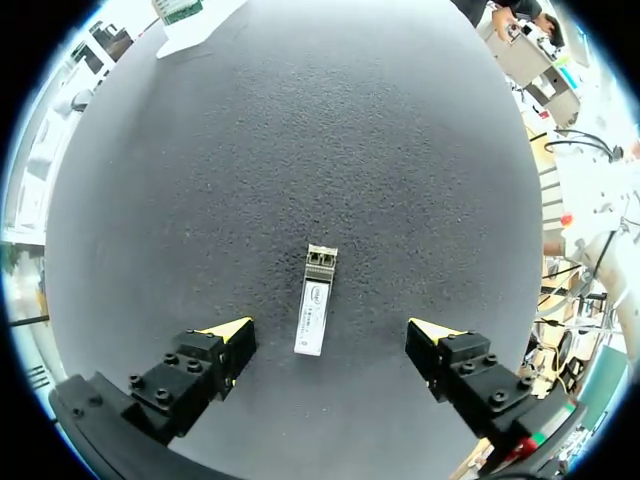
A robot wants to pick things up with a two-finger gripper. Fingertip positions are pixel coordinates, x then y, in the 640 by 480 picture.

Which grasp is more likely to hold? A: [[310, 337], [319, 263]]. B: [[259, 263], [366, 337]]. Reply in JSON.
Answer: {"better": "B", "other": "too_narrow"}

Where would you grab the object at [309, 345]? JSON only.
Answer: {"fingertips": [[278, 296], [350, 307]]}

